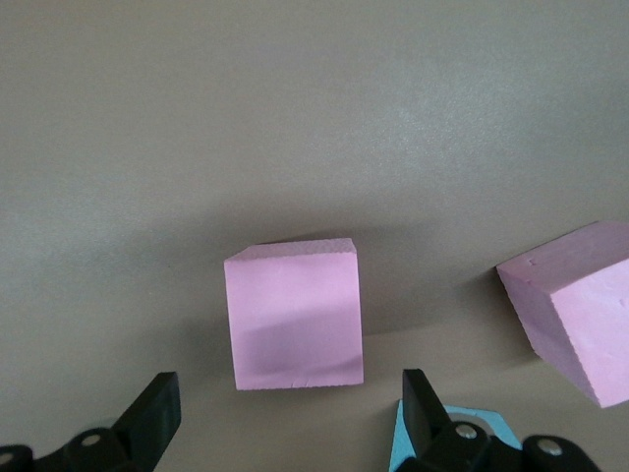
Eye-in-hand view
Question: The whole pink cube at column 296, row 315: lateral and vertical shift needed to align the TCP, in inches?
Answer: 0.1 inches to the right and 1.0 inches up

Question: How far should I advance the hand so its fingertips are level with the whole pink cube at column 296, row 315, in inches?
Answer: 0.3 inches

